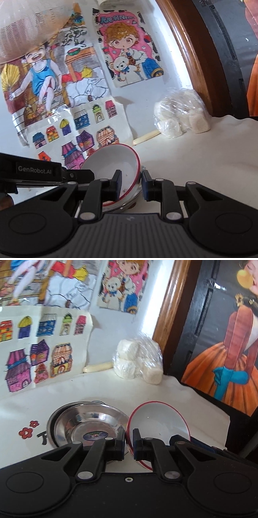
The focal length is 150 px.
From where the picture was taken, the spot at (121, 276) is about 42.1 cm away.
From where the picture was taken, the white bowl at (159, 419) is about 19.0 cm away.
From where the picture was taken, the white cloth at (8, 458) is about 17.6 cm away.
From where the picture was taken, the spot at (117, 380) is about 53.3 cm away.
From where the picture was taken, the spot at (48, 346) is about 35.4 cm away.
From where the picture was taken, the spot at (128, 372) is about 54.2 cm away.
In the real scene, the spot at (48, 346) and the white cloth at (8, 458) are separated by 29.9 cm, point to point.
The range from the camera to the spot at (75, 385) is 42.7 cm.
